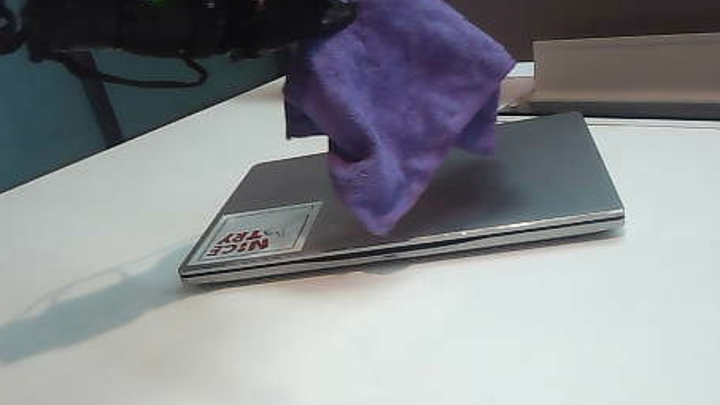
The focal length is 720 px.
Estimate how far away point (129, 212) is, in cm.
74.5
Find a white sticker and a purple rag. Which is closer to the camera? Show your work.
White sticker: pixel (269, 231), depth ≈ 57.1 cm
Purple rag: pixel (401, 88), depth ≈ 49.9 cm
Depths: 49.9 < 57.1
Closer to the camera: purple rag
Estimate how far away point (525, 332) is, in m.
0.41
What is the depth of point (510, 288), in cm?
45.7
